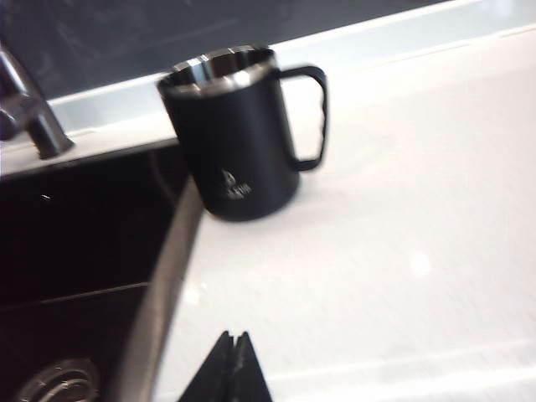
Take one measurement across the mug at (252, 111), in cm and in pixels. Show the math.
Real size: about 12.3 cm
Edges: (228, 48), (288, 202)
Size in pixels = sqrt((288 - 228)^2 + (202 - 48)^2) = 165 px
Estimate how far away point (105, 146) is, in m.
0.51
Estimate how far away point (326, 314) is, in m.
0.20
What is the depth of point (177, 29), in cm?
53.0
